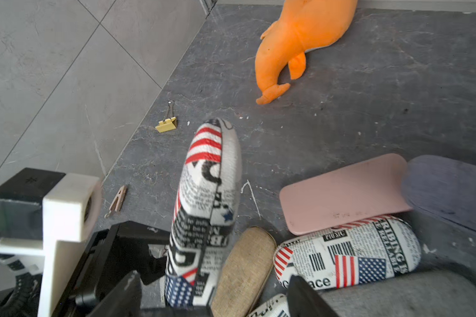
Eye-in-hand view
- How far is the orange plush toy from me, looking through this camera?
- Approx. 35.4 cm.
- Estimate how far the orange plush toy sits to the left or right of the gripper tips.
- 15.8 cm right.
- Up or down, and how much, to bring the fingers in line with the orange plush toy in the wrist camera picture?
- 12.4 cm up.
